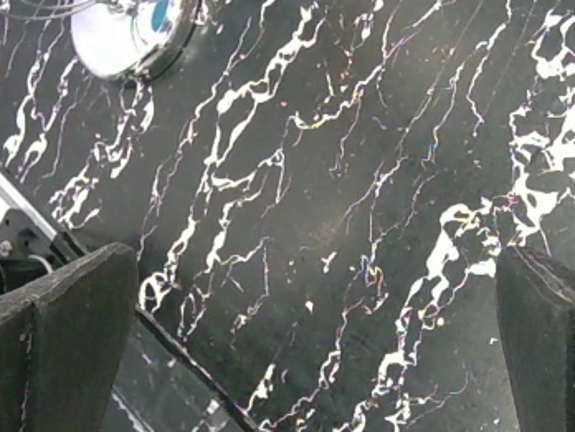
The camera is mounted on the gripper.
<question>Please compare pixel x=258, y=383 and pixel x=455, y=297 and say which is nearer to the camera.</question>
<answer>pixel x=455, y=297</answer>
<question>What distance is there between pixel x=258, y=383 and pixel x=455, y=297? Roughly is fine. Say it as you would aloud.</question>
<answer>sixteen centimetres</answer>
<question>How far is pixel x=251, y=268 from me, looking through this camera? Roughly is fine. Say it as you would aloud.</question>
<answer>forty-nine centimetres</answer>
